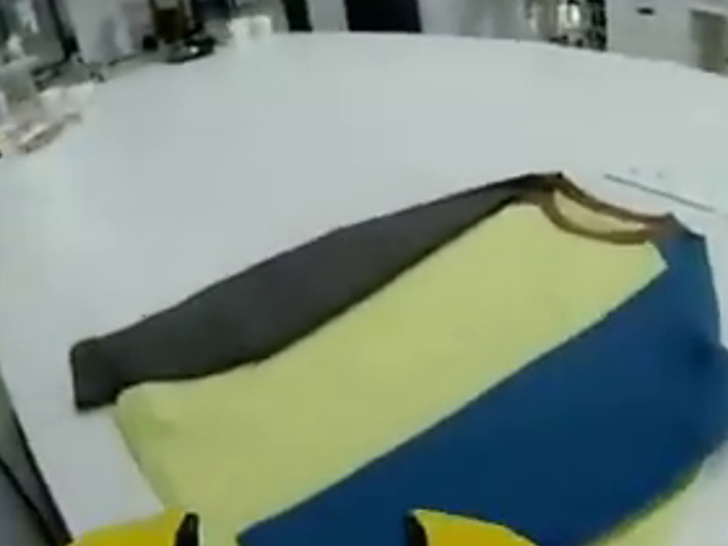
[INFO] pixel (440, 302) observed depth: 392 mm
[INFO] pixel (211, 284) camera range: 451 mm
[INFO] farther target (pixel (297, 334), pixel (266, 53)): Pixel (266, 53)
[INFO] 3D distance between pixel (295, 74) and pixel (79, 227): 659 mm
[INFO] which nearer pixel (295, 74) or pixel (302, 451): Pixel (302, 451)
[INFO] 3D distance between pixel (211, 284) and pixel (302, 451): 203 mm
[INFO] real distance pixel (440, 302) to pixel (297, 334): 104 mm
